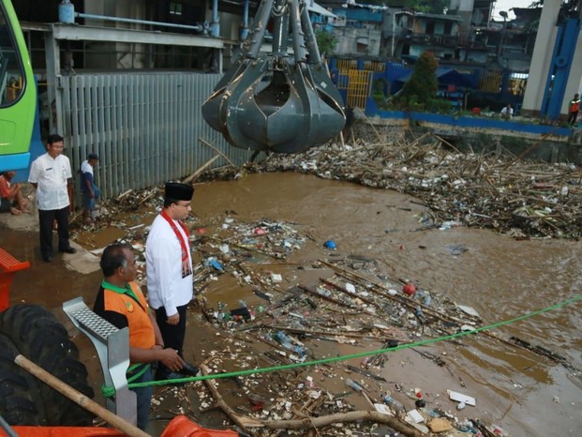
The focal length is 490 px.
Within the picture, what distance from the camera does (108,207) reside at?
31.9ft

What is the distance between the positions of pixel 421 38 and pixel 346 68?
1472cm

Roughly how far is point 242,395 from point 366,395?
4.08ft

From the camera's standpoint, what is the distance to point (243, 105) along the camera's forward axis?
3.74 meters

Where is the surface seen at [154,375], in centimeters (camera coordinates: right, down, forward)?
(-125, 143, 447)

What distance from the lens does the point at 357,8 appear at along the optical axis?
3816 centimetres

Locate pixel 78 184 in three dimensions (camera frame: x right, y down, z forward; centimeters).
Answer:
(-397, -64, 910)

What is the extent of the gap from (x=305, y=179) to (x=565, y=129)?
10.4 meters

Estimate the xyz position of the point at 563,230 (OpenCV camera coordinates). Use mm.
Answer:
(5870, 252, 10792)

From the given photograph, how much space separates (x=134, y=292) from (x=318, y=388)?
238cm

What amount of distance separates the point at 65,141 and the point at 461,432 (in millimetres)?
7873

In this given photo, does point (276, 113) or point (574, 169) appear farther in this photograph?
point (574, 169)

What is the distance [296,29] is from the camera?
386 centimetres

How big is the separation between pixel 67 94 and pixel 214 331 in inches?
220

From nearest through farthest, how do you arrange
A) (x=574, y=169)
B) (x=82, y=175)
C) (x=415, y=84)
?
(x=82, y=175) < (x=574, y=169) < (x=415, y=84)

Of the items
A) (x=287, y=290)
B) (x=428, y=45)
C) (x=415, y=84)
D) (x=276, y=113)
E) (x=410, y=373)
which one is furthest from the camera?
(x=428, y=45)

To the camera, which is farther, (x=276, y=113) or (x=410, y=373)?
(x=410, y=373)

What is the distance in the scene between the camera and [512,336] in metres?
6.59

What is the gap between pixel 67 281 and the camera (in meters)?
6.49

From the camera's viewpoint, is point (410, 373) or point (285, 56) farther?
point (410, 373)

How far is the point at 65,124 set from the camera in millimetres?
8773

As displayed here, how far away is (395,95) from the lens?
2263 centimetres

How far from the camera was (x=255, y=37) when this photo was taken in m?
3.82
